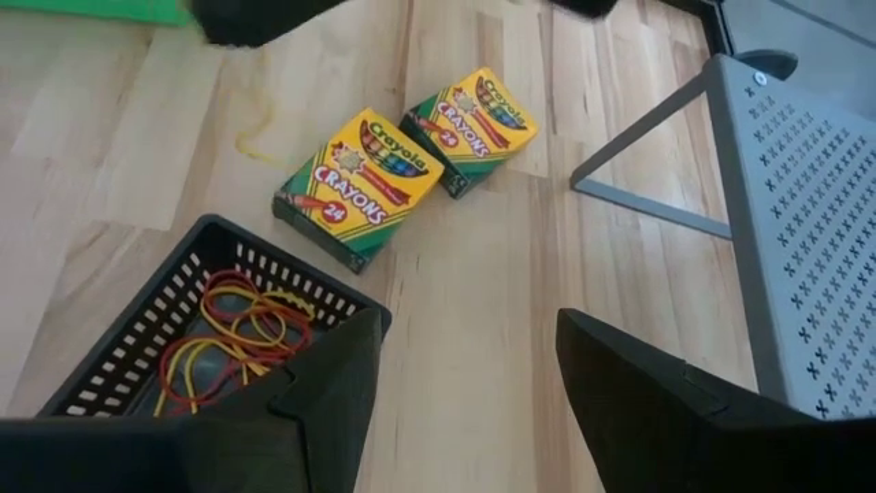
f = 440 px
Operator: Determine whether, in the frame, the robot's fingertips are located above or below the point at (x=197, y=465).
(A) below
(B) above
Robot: B
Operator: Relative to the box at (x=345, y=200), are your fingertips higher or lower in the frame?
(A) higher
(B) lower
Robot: B
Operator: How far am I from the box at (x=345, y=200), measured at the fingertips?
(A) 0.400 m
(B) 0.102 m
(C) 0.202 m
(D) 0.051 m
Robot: C
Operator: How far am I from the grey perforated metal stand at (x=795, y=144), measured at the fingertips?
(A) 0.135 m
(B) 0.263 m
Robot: B
